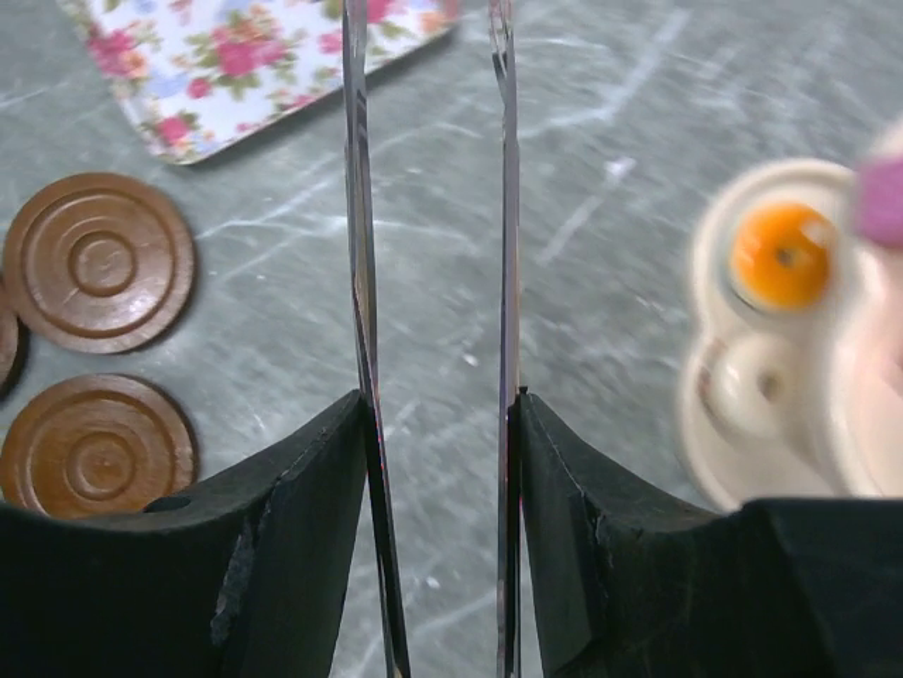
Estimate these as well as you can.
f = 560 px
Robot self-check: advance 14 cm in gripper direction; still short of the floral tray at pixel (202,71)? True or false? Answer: true
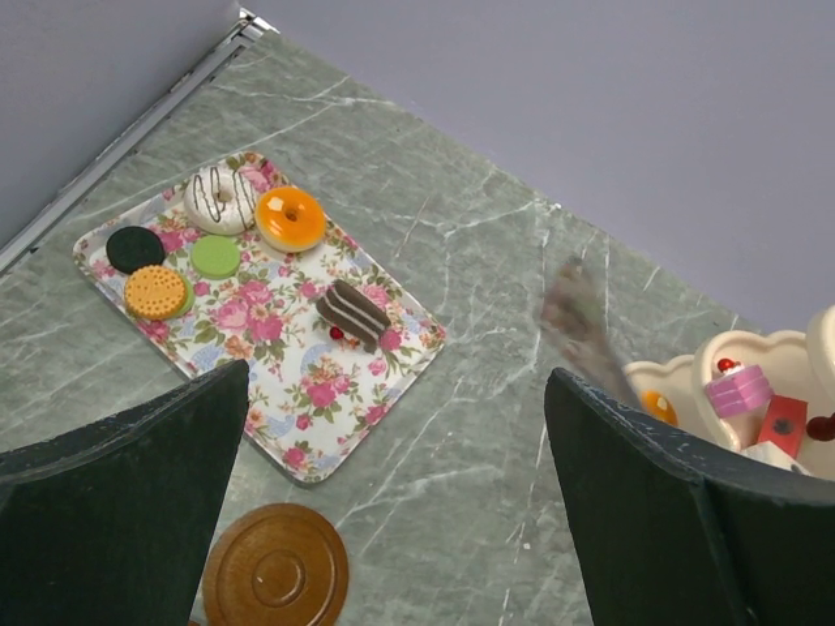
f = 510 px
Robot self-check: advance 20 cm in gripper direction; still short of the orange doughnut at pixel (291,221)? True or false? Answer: true
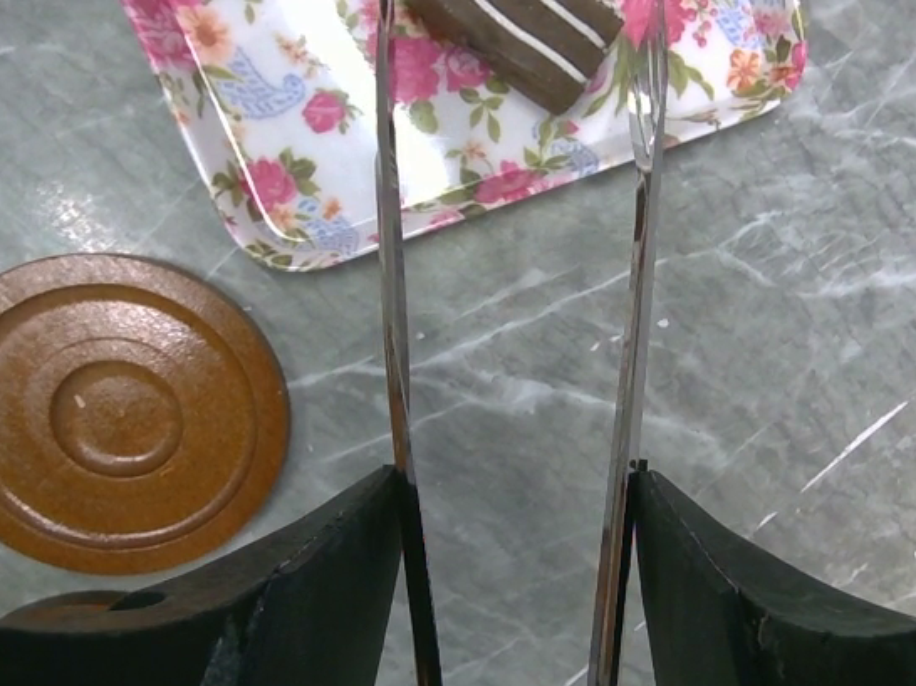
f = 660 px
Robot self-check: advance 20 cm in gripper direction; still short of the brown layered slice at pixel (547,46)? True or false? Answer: false
